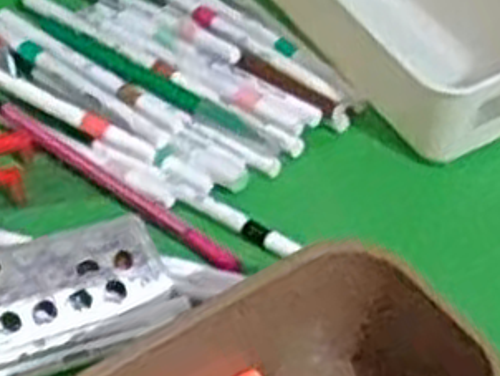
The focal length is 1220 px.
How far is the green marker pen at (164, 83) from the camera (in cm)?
65.3
